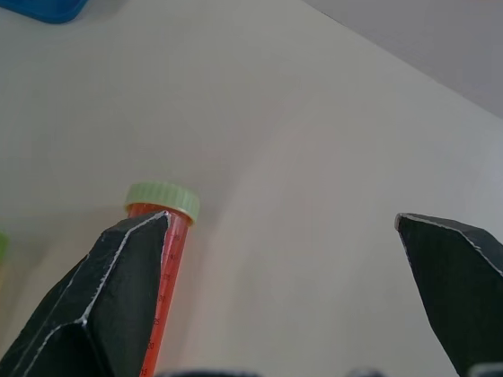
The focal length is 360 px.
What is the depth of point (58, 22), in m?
0.229
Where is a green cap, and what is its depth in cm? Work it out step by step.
Location: (166, 195)
Opposite edges: (128, 190), (198, 206)
Size in the image = √((198 − 128)² + (206 − 190)²) = 72 px
True size ≈ 3.4 cm
Distance from the camera = focal length × true size / size in the image = 360 × 3.4 / 72 = 17.0 cm
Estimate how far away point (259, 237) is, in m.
0.196
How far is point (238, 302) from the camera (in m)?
0.177
